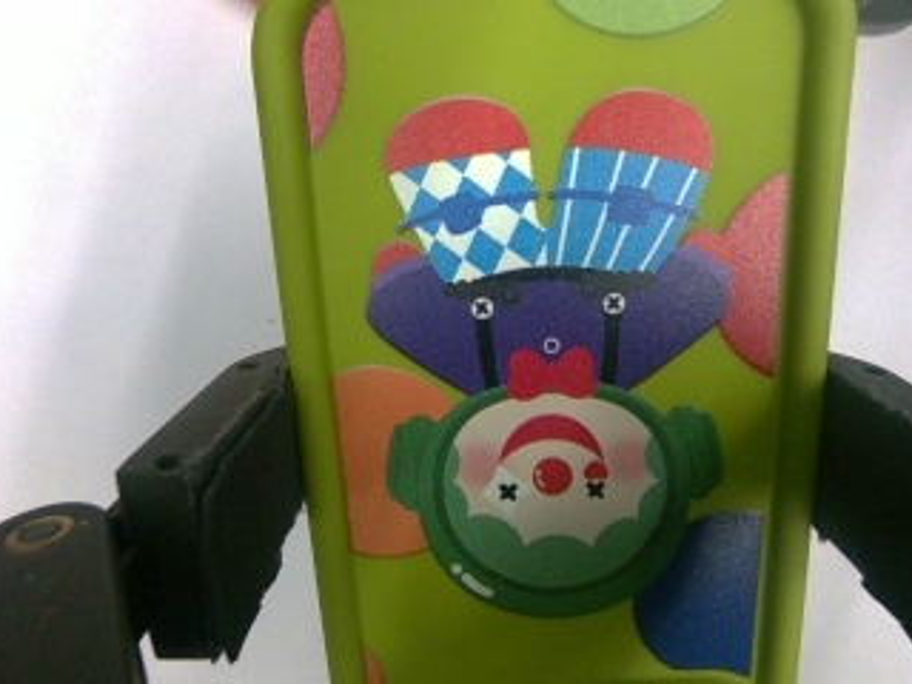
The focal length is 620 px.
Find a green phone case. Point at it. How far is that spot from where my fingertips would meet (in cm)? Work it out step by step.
Where the fingertips would meet: pixel (548, 383), depth ≈ 11.4 cm
Green phone case: pixel (557, 163), depth ≈ 7.4 cm
Forward = object depth - fingertip depth = 7.4 - 11.4 = -4.0 cm
Right of the fingertips ≈ -0.2 cm
Down from the fingertips ≈ -2.9 cm
Straight-line distance = sqrt(forward^2 + right^2 + down^2) = sqrt((-4.0)^2 + (-0.2)^2 + (-2.9)^2) = 4.9 cm
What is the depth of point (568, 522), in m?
0.084
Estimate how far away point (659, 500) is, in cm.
8.2
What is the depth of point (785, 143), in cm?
7.2
